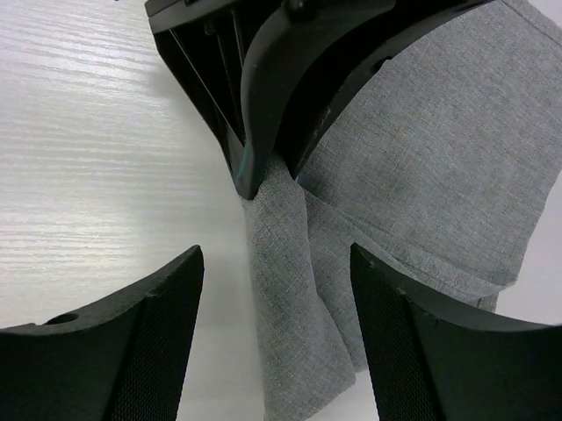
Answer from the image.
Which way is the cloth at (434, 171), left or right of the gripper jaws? right
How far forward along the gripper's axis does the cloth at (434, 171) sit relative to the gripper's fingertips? 7.4 centimeters
